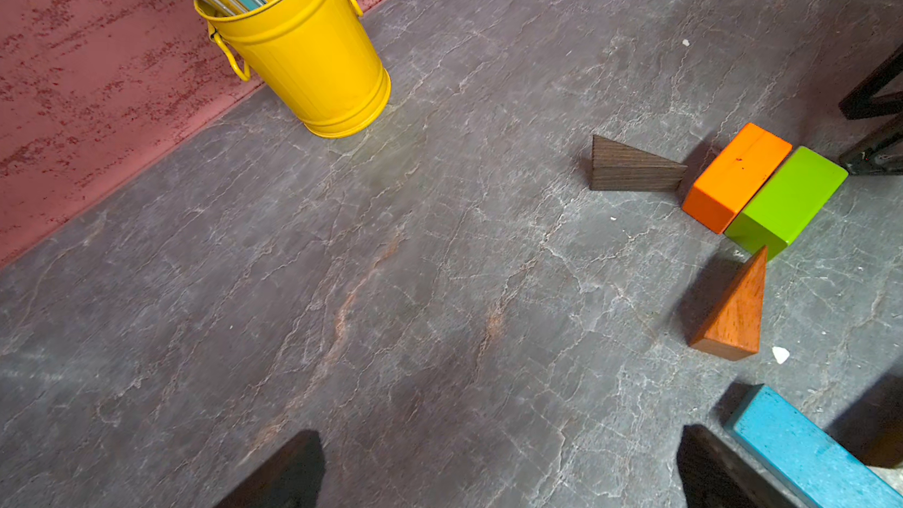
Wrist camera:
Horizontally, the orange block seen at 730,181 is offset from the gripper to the right.
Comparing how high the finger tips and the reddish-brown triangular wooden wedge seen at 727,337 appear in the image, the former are lower.
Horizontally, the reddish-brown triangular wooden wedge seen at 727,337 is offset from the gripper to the right.
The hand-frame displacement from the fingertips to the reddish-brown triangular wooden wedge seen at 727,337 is 0.118 m right, 0.041 m down and 0.086 m forward.
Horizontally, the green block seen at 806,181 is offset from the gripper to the right.
